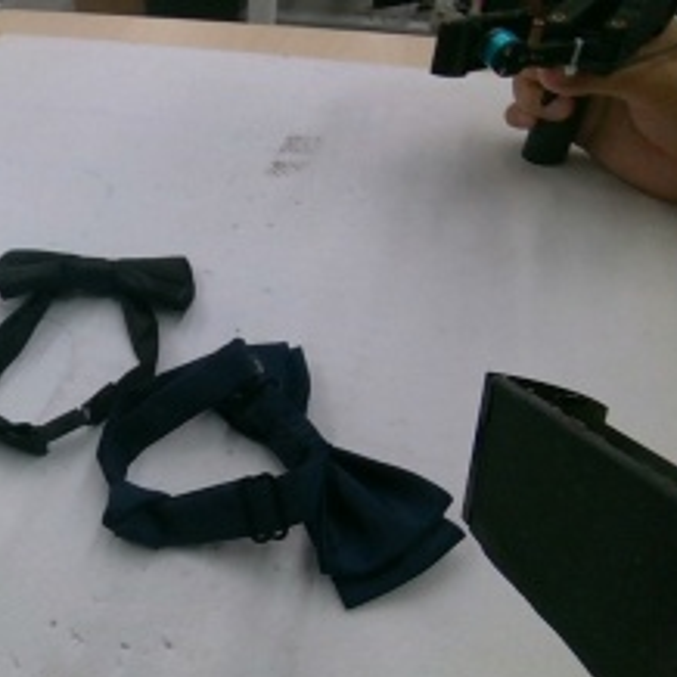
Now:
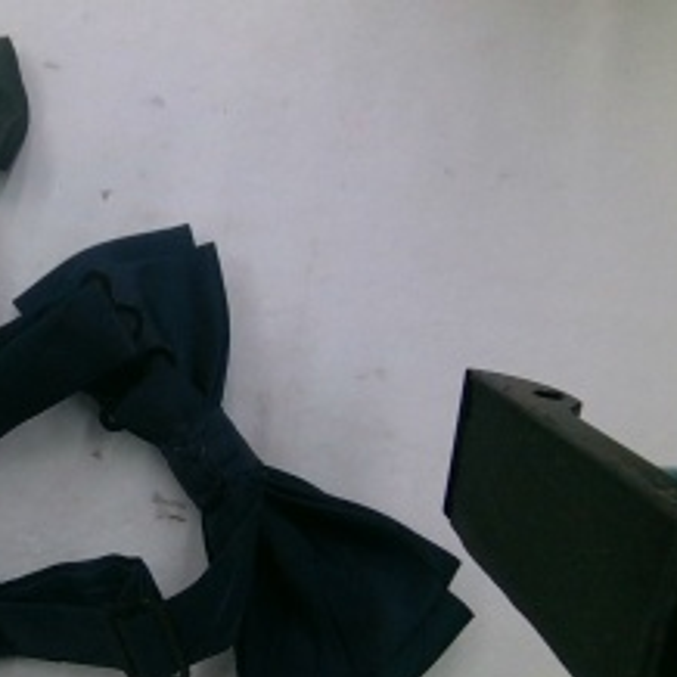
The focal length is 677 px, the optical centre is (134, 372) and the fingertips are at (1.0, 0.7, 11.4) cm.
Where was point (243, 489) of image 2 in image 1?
[318, 448]
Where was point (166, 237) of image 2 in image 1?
[272, 345]
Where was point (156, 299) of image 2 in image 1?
[266, 363]
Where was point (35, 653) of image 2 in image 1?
[191, 536]
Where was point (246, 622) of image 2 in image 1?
[321, 521]
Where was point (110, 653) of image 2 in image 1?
[239, 527]
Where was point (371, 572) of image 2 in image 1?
[396, 501]
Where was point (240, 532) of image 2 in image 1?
[316, 461]
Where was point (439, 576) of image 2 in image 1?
[438, 505]
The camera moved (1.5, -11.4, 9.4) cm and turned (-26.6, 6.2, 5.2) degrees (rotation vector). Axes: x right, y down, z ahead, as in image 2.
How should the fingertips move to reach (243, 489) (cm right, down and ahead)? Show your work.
Same point in image 1: (318, 448)
Lens distortion: small
Without the rotation = (318, 448) rotated by (26.6, -6.2, -5.2) degrees = (241, 110)
Disparity in y = 110 - 489 = -379 px
Pixels from centre = 110 - 372 = -262 px
Depth = (focal length * move down - pixels from centre * move ahead) / disparity = (677 * (-11.4) - (-262) * 9.4) / (-379) = (-7717.8 - (-2462.8)) / (-379) = -5255 / (-379) = 13.9 cm
Right of the camera = (x - centre x) * depth / focal length = (243 - 134) * 13.9 / 677 = 2.2 cm
Down from the camera = (y - centre y) * depth / focal length = (489 - 372) * 13.9 / 677 = 2.4 cm
Offset = (right, down, depth) - fingertips = (2.2, 2.4, 13.9) - (1.0, 0.7, 11.4) = (1.2, 1.7, 2.5) cm
If I closed now, would that point be between the fingertips? no
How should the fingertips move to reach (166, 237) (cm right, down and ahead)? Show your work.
Same point in image 1: (272, 345)
Lens distortion: small
Without the rotation = (272, 345) rotated by (26.6, -6.2, -5.2) degrees = (191, -9)
Disparity in y = -9 - 237 = -246 px
Pixels from centre = -9 - 372 = -381 px
Depth = (focal length * move down - pixels from centre * move ahead) / disparity = (677 * (-11.4) - (-381) * 9.4) / (-246) = (-7717.8 - (-3581.4)) / (-246) = -4136.4 / (-246) = 16.8 cm
Right of the camera = (x - centre x) * depth / focal length = (166 - 134) * 16.8 / 677 = 0.8 cm
Down from the camera = (y - centre y) * depth / focal length = (237 - 372) * 16.8 / 677 = -3.4 cm
Offset = (right, down, depth) - fingertips = (0.8, -3.4, 16.8) - (1.0, 0.7, 11.4) = (-0.2, -4.1, 5.4) cm
If I closed now, would that point be between the fingertips? no
